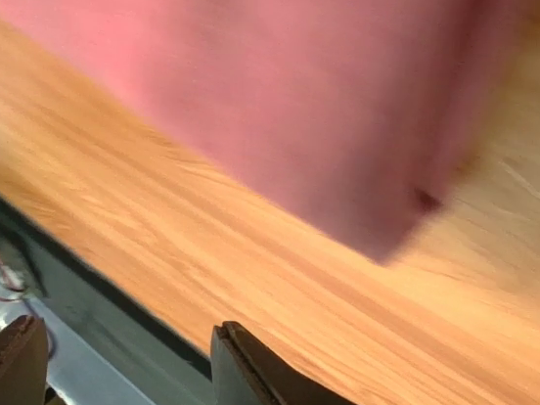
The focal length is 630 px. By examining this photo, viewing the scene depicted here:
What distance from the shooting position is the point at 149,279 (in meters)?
0.32

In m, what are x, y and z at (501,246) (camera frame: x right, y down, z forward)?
(0.047, 0.010, 0.145)

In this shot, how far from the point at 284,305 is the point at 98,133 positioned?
0.322 ft

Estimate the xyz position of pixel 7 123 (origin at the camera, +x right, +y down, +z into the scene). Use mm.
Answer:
(-138, -43, 316)

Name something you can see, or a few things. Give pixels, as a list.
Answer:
- shirt [215, 38]

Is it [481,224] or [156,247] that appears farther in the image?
[156,247]

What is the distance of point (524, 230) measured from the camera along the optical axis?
13.9 cm

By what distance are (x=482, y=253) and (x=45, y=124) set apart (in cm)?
20.0

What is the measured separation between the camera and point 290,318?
0.23 m

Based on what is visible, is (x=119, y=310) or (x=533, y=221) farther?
(x=119, y=310)

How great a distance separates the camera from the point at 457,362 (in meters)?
0.18

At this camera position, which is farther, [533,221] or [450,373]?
[450,373]

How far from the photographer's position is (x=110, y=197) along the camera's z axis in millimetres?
280

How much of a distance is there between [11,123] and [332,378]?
0.20 meters

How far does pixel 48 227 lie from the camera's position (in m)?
0.39

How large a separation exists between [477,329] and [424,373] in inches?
1.38

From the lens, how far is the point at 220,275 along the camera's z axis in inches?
9.92

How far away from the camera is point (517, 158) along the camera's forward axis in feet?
0.42
